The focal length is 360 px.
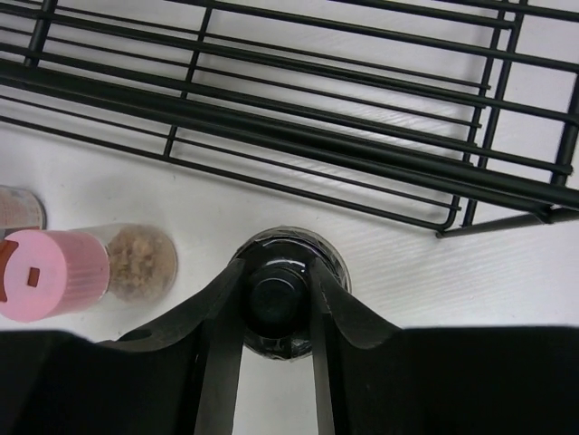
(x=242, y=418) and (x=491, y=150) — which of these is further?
(x=242, y=418)

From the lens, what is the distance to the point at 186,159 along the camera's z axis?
0.285 metres

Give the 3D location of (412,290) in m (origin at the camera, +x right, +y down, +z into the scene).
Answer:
(0.088, 0.051, 0.257)

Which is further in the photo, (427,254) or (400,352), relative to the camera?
(427,254)

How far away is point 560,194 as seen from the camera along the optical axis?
0.099 metres

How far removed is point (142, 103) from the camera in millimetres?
113

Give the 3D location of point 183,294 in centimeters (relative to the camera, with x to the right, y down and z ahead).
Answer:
(-8.5, 5.8, 27.9)

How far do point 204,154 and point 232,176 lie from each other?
0.031 m

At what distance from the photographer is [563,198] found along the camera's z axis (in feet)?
0.326

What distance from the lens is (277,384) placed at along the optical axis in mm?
265

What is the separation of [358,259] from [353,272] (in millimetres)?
10

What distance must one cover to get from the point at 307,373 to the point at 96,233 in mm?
174

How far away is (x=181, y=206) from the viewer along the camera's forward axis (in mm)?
284

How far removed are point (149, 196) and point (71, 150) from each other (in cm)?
8.2

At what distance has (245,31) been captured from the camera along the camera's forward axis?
0.947 ft

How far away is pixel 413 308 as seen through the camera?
0.256m

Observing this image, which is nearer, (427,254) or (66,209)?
(427,254)
